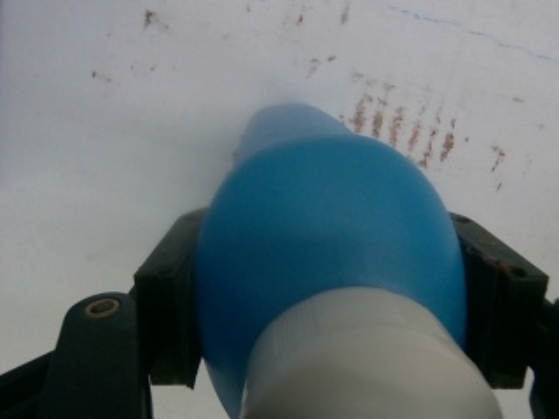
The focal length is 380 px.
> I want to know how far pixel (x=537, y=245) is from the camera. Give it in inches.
9.6 inches
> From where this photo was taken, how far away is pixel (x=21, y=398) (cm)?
6.3 centimetres
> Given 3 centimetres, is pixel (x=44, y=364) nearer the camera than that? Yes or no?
No
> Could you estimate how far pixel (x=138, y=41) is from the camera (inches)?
8.0 inches
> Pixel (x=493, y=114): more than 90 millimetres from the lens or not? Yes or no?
Yes
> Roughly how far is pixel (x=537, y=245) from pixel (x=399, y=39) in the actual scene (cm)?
16.1 centimetres
